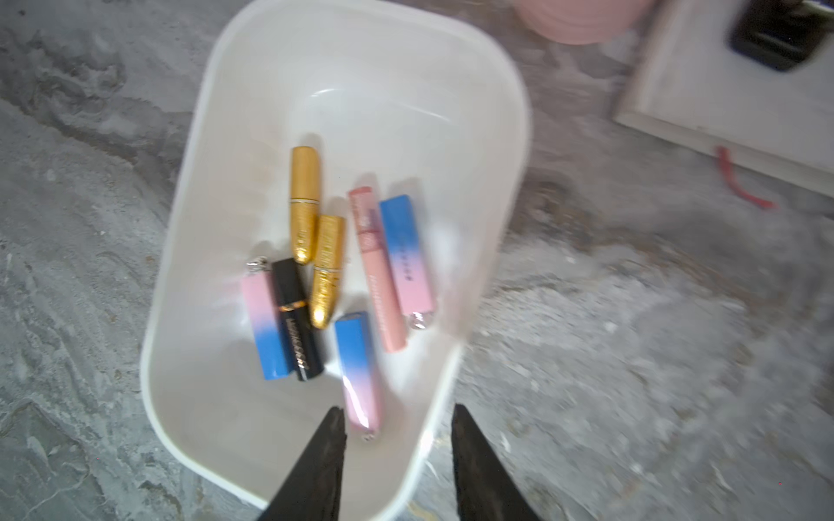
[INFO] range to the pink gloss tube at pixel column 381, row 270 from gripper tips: 4.0 in
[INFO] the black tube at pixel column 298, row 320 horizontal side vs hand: left
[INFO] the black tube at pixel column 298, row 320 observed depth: 7.9 in
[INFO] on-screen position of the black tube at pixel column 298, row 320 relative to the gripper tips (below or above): above
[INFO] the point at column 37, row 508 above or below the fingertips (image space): below
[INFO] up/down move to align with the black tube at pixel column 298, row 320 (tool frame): 1.5 in down
